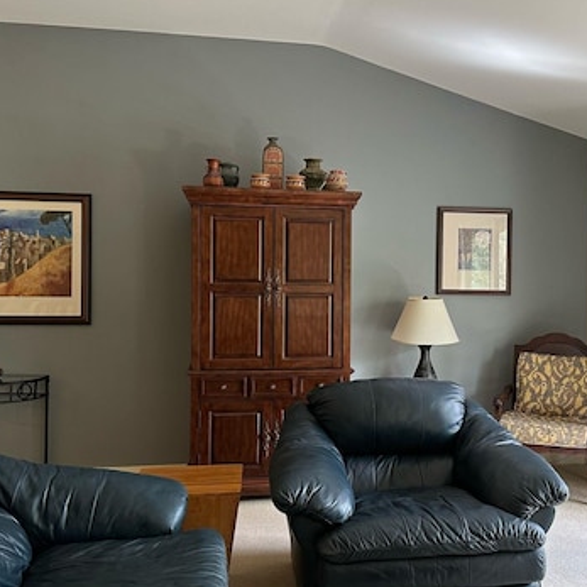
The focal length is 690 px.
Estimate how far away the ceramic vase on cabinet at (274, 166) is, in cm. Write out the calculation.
Opposite edges: (272, 137), (273, 188)
Physical size ≈ 32.6 cm
Apparent size = √((273 − 272)² + (188 − 137)²) = 51 px
Distance from the camera = focal length × physical size ÷ apparent size = 690 × 32.6 ÷ 51 = 441.1 cm
